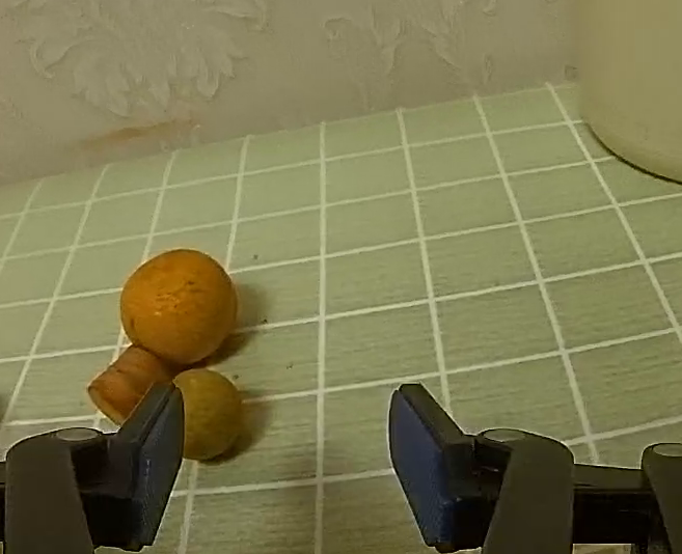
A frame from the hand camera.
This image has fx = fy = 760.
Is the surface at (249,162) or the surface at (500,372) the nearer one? The surface at (500,372).
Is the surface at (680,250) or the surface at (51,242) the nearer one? The surface at (680,250).
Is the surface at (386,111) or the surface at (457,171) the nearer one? The surface at (457,171).
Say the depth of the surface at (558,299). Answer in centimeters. Its depth is about 24.7cm.
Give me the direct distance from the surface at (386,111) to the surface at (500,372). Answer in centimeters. It comes to 17.9cm.
